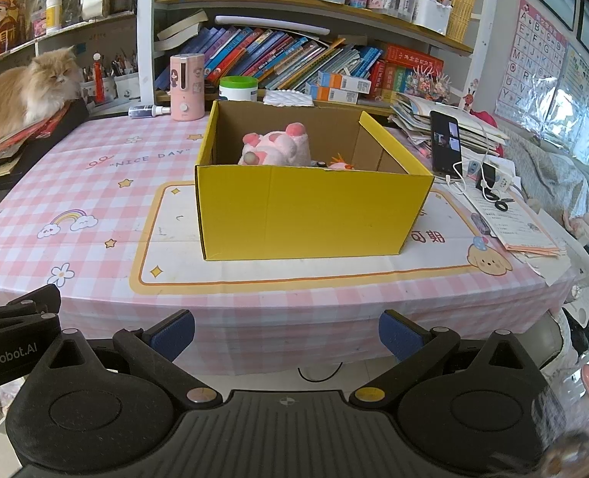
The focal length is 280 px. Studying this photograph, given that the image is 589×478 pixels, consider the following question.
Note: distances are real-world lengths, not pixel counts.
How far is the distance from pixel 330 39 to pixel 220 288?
79.6 centimetres

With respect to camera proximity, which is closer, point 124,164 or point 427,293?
point 427,293

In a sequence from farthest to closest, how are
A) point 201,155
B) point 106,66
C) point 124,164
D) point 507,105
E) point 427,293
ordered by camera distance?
1. point 507,105
2. point 106,66
3. point 124,164
4. point 427,293
5. point 201,155

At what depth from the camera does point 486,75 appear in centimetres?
91.3

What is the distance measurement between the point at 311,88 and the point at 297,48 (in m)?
0.127

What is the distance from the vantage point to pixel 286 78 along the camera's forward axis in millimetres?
723

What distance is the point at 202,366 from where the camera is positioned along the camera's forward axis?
1.031ft

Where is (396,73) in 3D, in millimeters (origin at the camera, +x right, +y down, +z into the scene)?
(330, -533, 771)

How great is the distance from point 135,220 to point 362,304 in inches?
11.81

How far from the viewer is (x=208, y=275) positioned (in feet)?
0.952

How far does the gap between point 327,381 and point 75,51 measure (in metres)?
1.532

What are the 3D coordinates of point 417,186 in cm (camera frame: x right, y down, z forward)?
(13.0, -5.5, 28.0)

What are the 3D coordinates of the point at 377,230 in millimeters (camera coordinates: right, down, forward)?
(93, -9, 314)

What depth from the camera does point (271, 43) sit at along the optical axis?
0.652 meters

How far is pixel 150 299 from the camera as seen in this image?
256 millimetres

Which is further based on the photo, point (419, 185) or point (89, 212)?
point (89, 212)

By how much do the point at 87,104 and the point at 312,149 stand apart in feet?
2.432

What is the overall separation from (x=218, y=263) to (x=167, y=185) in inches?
7.21

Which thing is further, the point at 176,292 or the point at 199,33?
the point at 199,33

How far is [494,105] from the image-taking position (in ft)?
3.324

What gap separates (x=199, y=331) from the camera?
276 millimetres

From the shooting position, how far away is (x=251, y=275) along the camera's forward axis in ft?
0.982

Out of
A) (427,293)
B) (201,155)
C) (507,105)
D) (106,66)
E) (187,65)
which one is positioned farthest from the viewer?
(507,105)
